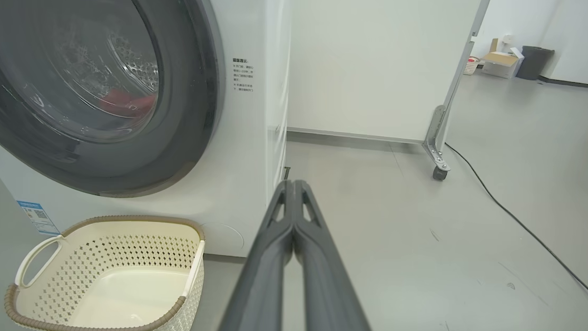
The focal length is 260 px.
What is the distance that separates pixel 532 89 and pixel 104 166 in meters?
2.825

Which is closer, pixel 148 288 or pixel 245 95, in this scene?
pixel 245 95

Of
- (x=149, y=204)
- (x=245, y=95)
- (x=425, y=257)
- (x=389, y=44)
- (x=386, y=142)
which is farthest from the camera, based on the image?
(x=386, y=142)

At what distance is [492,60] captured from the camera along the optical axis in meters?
2.337

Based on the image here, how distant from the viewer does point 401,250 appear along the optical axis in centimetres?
66.2

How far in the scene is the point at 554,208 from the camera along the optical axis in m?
0.842

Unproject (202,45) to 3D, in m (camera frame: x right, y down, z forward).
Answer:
(-0.105, -0.138, 0.290)

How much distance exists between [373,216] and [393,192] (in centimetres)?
15.0

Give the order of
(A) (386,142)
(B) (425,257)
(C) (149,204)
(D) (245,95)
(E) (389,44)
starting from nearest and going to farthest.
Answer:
(D) (245,95) < (C) (149,204) < (B) (425,257) < (E) (389,44) < (A) (386,142)

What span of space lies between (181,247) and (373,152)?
80.4 cm

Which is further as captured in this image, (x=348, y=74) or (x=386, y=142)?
(x=386, y=142)

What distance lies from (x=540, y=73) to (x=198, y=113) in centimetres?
324.2

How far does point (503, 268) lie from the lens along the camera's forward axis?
2.084 ft

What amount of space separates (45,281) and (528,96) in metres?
2.699

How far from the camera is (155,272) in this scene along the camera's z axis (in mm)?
541

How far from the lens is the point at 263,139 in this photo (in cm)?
39.9

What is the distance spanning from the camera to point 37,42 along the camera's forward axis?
38.2 cm

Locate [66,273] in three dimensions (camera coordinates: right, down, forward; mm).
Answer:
(-419, 199, 446)

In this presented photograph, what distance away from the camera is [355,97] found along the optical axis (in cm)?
94.8

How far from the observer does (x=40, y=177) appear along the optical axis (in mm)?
466

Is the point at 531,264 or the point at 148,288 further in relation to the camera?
the point at 531,264

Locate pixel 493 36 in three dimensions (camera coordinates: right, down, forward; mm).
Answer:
(1842, -1187, 2387)

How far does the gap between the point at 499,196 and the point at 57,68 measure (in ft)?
3.997
